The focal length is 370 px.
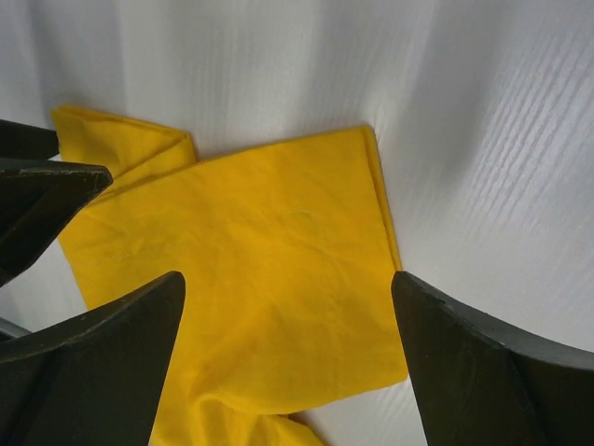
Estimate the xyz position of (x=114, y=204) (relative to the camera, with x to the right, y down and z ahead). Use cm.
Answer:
(-12.5, -1.2, 24.8)

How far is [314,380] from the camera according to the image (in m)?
0.236

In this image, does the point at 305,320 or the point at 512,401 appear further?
the point at 305,320

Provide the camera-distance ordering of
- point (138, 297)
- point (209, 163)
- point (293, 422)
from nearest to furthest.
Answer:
point (138, 297)
point (209, 163)
point (293, 422)

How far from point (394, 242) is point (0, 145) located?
24.0 centimetres

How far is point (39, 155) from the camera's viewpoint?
239 mm

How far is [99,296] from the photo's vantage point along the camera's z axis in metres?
0.284

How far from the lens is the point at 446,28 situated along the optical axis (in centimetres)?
14.3

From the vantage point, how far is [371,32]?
0.501 feet

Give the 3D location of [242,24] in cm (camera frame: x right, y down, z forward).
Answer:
(-2.5, -9.2, 16.9)

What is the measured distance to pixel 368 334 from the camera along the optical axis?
0.769ft

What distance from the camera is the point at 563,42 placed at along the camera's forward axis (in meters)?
0.133

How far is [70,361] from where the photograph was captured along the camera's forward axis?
72 millimetres

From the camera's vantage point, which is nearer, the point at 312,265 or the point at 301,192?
the point at 301,192

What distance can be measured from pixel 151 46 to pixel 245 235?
11.6 cm

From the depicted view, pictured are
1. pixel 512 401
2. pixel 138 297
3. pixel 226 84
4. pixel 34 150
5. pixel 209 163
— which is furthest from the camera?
pixel 34 150

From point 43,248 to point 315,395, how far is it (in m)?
0.184

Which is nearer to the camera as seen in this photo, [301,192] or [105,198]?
[301,192]

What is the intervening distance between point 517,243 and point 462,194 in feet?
0.122

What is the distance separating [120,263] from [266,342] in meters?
0.120

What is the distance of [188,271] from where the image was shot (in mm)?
246

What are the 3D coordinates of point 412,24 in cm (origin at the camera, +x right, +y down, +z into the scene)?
(4.7, -8.0, 14.6)

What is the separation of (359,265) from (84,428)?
0.529ft
